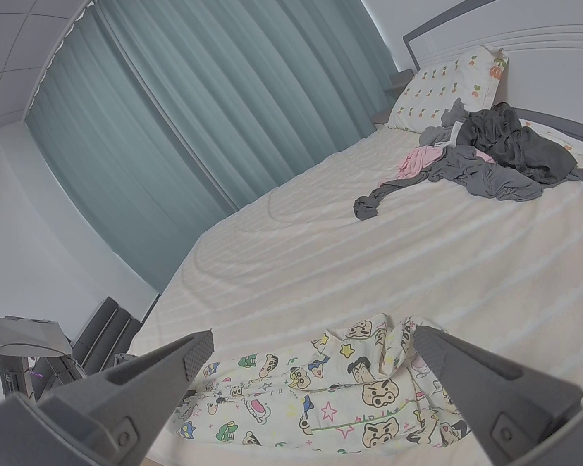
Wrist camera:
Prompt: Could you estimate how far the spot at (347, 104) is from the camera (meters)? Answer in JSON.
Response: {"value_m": 1.417}

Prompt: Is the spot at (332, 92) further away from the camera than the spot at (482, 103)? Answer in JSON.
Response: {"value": true}

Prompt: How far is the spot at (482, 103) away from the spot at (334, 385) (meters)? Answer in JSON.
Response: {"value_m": 0.875}

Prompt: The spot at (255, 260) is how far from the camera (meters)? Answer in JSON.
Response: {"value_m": 0.794}

